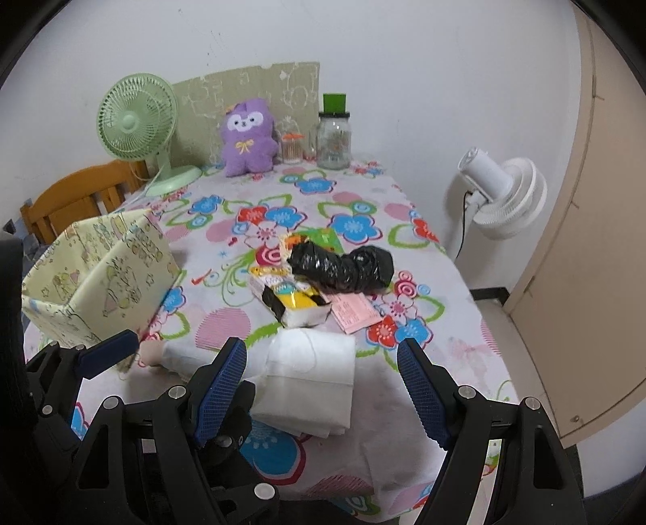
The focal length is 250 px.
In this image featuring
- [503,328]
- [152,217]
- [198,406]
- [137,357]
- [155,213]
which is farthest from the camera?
[503,328]

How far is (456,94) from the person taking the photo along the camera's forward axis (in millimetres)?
508

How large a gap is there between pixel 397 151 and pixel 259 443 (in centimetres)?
75.5

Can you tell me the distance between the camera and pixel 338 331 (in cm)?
22.8

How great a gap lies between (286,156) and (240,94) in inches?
9.24

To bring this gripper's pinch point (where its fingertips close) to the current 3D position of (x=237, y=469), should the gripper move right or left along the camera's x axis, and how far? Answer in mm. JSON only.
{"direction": "left", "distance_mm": 33}

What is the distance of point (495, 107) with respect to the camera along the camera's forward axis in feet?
1.682

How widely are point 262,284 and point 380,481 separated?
0.192 meters

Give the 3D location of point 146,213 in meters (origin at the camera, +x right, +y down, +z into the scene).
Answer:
(-0.188, -0.068, 0.213)

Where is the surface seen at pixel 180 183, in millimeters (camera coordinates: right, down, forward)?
(-352, -233, 520)

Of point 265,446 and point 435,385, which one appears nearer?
point 435,385

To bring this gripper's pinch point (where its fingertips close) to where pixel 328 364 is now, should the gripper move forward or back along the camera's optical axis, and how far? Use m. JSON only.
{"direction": "forward", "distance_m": 0.054}

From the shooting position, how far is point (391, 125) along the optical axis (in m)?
0.596

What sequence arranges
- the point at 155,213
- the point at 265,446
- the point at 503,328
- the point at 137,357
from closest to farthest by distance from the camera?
the point at 265,446, the point at 137,357, the point at 155,213, the point at 503,328

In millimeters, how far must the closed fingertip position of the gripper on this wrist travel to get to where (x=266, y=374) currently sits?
69

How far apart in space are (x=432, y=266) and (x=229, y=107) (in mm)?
627

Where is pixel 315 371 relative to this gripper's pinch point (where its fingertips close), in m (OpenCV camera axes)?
(-0.005, 0.035, 0.049)

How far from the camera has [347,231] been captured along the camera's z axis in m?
0.351

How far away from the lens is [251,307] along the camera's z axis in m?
0.248

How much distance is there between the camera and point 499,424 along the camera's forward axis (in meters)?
0.056

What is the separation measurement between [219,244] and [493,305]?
4.595ft

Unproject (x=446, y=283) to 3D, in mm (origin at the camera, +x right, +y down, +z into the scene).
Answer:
(150, 8, 272)

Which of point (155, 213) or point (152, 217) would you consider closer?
point (152, 217)

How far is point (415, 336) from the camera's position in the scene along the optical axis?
8.61 inches

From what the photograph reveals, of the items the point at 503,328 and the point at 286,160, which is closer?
the point at 286,160

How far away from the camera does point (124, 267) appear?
182 mm

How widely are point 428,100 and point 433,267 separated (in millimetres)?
576
